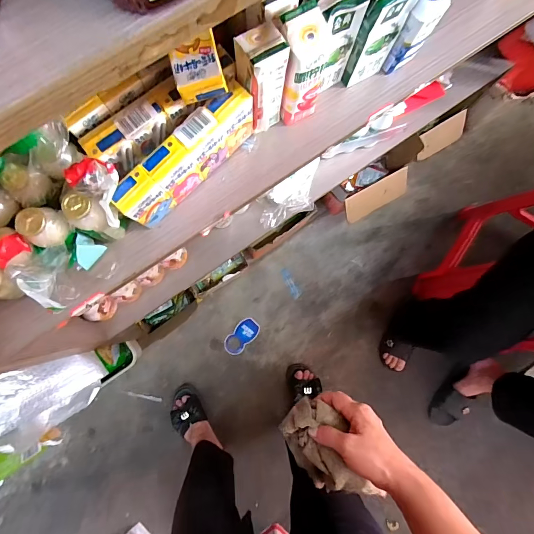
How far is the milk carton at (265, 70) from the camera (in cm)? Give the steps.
Edges: (257, 26), (266, 131)
Physical size: about 12.1 cm
Size in pixels = sqrt((266 - 257)^2 + (131 - 26)^2) = 105 px
Focal length: about 350 px
Distance from the camera = focal length * physical size / size in pixels = 350 * 12.1 / 105 = 40.3 cm
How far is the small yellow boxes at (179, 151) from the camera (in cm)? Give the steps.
Edges: (125, 216), (251, 96)
Physical size: about 20.8 cm
Size in pixels = sqrt((251 - 125)^2 + (216 - 96)^2) = 174 px
Distance from the camera = focal length * physical size / size in pixels = 350 * 20.8 / 174 = 41.8 cm
